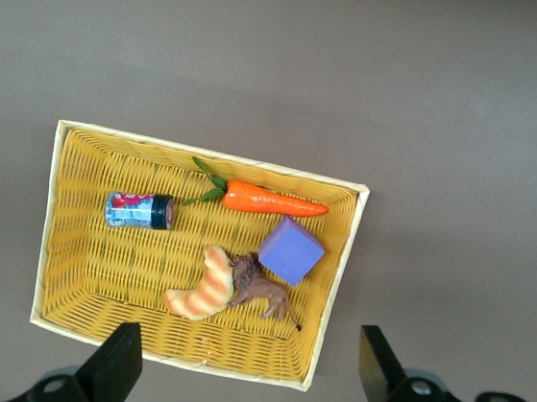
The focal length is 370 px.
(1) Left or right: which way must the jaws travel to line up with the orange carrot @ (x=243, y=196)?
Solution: Left
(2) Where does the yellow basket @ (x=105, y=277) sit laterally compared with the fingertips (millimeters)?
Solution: Left 238 mm
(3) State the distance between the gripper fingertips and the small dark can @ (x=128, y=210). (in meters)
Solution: 0.361 m
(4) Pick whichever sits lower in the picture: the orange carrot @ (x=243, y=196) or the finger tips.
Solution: The finger tips
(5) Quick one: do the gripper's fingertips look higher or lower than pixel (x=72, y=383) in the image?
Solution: Higher
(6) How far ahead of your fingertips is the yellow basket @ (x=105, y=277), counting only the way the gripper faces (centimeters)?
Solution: 36.6 cm
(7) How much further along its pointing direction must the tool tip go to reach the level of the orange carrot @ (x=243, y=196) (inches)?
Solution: 12.9 in
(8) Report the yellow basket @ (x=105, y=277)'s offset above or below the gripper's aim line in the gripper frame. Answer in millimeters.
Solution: Down 99 mm
